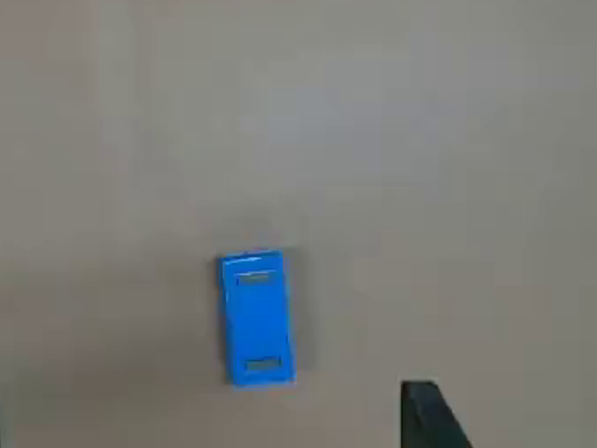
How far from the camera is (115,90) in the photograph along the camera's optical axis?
0.588m

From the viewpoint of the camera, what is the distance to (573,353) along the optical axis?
642 millimetres

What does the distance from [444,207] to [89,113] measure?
326 mm

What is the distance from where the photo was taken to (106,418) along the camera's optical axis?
606 mm

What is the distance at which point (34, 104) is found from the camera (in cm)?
58.2

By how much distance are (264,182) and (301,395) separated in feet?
0.624

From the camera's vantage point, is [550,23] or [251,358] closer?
[251,358]

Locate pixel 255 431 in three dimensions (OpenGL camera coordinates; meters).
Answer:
(-0.039, -0.180, -0.620)

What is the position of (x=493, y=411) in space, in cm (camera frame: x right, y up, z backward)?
(17.0, -16.3, -63.8)

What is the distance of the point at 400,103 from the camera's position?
61.3cm

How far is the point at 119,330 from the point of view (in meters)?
0.602

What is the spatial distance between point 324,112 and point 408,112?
0.249ft

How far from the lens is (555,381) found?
64.2cm

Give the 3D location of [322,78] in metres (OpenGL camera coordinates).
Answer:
(0.021, 0.131, -0.605)

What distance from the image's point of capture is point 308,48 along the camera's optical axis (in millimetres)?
602

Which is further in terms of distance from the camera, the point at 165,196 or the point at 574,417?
the point at 574,417

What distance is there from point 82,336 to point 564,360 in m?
0.426

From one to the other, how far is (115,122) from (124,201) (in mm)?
71

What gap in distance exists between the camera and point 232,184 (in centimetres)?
60.3

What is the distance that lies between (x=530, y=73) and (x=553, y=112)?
4.1cm

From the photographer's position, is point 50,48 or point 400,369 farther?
point 400,369
